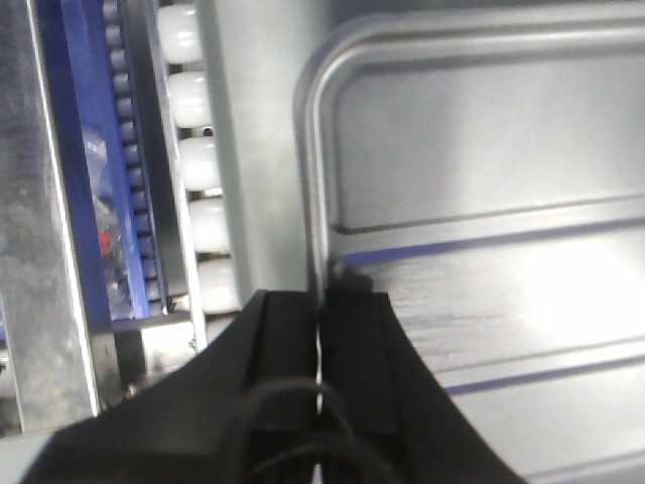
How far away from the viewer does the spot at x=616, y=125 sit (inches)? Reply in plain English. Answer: 5.2 inches, roughly.
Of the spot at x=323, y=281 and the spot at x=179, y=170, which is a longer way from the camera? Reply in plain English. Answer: It would be the spot at x=179, y=170.
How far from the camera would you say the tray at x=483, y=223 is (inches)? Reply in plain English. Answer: I'd say 5.4 inches.
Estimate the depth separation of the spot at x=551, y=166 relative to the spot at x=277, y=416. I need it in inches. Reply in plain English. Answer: 2.4 inches farther.
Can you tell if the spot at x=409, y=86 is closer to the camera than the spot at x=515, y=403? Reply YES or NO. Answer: YES.
